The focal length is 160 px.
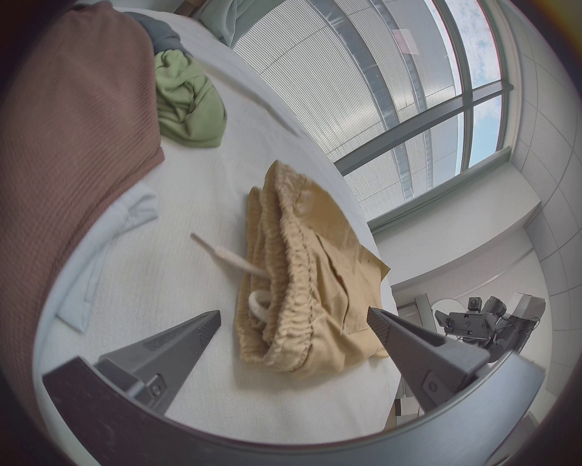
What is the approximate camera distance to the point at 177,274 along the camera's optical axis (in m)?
0.078

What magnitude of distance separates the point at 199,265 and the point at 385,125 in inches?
63.96

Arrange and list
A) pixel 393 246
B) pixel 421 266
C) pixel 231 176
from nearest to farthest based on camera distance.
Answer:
pixel 231 176 < pixel 421 266 < pixel 393 246

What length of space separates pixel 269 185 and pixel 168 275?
0.094 m

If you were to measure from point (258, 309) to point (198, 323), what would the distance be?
38 mm

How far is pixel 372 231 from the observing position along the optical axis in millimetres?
1965

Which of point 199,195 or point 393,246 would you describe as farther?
point 393,246

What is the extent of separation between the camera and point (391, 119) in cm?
102.4

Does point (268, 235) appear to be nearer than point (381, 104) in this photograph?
Yes

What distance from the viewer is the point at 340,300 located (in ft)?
0.390

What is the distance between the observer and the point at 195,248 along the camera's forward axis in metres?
0.095

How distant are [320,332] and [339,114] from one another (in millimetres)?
1368

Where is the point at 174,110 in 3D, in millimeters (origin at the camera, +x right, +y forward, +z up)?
(-103, 96, 109)

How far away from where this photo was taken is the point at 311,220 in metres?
0.184

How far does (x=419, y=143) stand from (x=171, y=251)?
74.39 inches

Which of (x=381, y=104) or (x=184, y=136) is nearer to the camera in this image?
(x=184, y=136)

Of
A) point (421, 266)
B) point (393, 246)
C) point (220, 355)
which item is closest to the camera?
point (220, 355)

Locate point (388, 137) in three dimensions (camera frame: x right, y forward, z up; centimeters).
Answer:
(86.0, 111.3, 84.8)

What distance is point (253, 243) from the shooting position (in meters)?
0.129

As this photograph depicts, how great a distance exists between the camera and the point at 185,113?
0.102 metres

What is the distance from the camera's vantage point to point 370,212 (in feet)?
6.147

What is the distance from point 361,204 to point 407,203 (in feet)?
2.046

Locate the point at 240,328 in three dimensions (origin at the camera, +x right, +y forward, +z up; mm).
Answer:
(-33, 90, -62)
